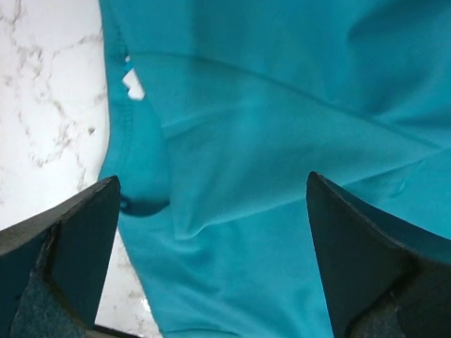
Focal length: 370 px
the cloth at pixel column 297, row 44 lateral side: right
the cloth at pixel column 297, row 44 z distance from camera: 17.9 centimetres
